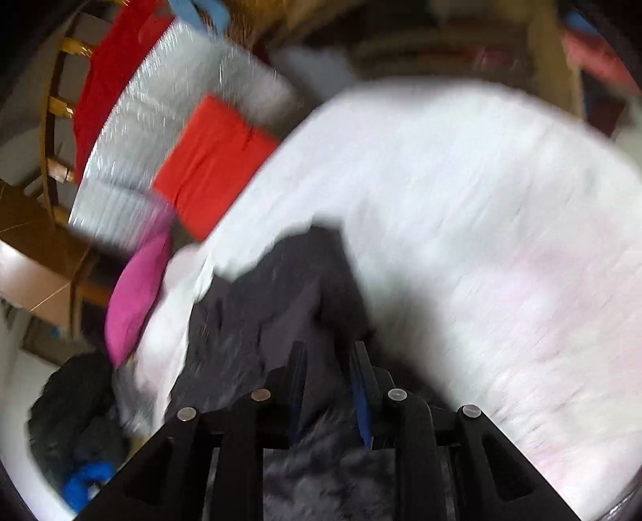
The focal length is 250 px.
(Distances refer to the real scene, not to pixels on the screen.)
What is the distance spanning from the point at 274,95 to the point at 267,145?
247 mm

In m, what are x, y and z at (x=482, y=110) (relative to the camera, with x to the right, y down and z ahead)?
(0.183, -0.201, 0.190)

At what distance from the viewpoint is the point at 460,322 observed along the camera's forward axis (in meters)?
0.150

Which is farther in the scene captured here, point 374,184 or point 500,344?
point 374,184

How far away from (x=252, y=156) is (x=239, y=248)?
33.6 centimetres

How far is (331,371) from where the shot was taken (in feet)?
0.496

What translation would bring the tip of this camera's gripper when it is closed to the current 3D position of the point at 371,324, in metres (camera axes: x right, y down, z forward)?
(0.037, -0.002, 0.071)

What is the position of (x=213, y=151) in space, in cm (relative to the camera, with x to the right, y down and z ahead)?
(-33.8, -39.4, 60.6)

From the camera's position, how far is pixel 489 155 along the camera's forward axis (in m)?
0.170

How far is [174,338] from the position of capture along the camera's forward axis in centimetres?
55.9

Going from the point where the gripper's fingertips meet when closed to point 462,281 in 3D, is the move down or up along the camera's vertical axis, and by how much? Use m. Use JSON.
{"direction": "up", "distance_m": 0.038}

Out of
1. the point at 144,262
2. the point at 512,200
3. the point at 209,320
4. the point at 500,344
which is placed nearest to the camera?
the point at 500,344

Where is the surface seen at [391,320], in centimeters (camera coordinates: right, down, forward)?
(5.2, 3.0, 18.9)

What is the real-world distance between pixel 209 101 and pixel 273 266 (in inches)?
28.32

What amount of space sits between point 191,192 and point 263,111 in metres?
0.368

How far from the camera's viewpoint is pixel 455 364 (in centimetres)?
14.1

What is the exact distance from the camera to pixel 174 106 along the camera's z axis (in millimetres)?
544

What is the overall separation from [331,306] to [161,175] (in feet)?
2.806

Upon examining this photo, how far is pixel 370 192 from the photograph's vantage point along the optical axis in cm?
25.8

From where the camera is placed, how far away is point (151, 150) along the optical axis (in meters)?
0.614

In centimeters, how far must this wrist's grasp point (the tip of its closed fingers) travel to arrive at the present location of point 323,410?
5.3

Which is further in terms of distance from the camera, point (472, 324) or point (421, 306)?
point (421, 306)

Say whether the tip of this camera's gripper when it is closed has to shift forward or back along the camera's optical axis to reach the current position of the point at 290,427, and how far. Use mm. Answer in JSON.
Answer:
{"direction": "back", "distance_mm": 61}

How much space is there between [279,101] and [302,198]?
0.601m

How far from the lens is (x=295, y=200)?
1.181 feet

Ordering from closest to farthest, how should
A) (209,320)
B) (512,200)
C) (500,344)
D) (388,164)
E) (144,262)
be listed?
(500,344) → (512,200) → (388,164) → (209,320) → (144,262)
